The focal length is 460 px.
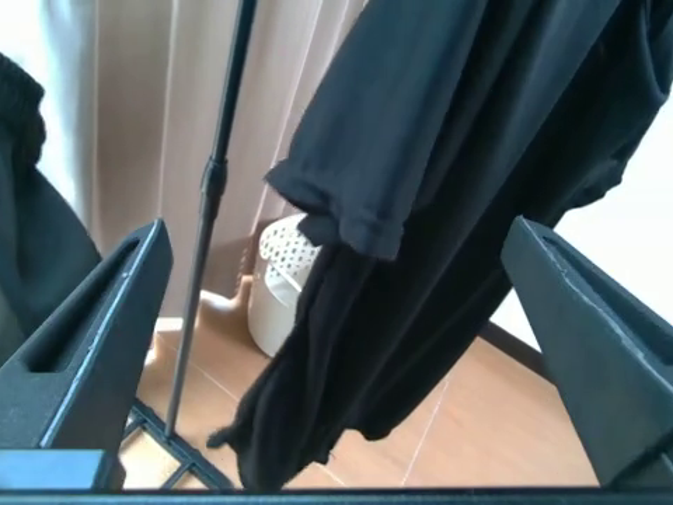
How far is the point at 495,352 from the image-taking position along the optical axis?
1680 mm

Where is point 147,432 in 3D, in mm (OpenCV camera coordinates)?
(-470, 449, 1097)

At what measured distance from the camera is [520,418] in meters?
1.484

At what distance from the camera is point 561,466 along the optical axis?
139.4 centimetres

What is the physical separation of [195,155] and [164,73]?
21.1 centimetres

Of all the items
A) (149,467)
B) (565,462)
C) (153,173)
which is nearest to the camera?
(153,173)

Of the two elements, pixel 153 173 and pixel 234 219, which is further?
pixel 234 219

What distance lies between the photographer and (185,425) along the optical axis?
115.4cm

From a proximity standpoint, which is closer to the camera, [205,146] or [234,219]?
[205,146]

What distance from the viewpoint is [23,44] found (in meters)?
0.515

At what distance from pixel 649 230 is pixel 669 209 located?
7.4cm

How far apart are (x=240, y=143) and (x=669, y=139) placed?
1089 millimetres

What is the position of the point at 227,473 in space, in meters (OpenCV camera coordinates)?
(-0.267, 0.540, 1.091)

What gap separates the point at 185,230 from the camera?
1.027 meters

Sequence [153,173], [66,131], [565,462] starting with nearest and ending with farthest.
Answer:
1. [66,131]
2. [153,173]
3. [565,462]

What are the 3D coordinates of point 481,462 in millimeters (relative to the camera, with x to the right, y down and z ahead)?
(413, 602, 1325)

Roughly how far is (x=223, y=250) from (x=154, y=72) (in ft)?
1.980

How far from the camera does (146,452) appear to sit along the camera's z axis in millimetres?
1079

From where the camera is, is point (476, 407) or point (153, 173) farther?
point (476, 407)

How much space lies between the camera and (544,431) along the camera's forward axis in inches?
58.04

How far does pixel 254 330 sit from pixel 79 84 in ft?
3.037

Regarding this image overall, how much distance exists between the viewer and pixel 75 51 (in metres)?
0.517

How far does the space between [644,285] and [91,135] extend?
1.484 m
